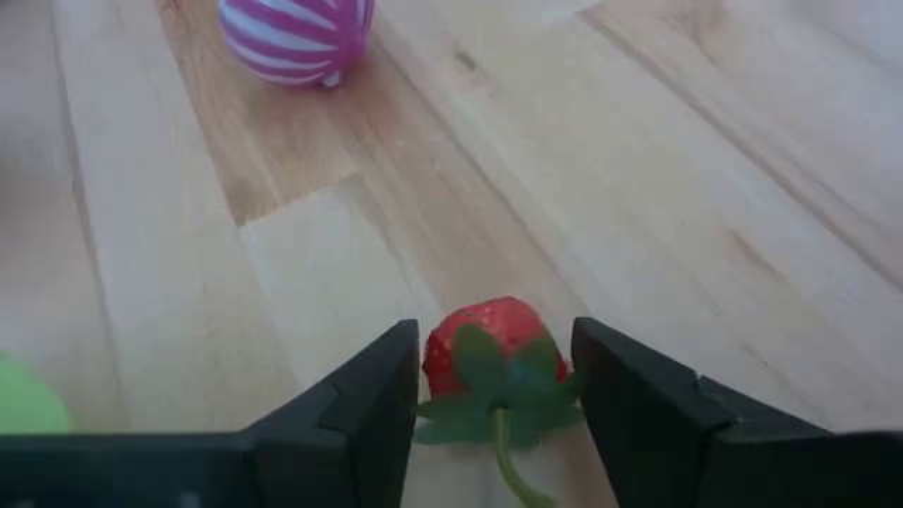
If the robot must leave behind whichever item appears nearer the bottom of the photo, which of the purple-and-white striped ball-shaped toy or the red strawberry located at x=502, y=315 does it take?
the purple-and-white striped ball-shaped toy
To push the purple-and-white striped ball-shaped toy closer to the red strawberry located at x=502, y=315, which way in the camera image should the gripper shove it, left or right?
right
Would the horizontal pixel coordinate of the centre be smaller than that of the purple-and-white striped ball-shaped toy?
no
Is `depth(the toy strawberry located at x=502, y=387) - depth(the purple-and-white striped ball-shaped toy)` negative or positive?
negative
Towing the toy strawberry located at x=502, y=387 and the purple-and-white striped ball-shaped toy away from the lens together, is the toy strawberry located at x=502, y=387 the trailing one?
yes
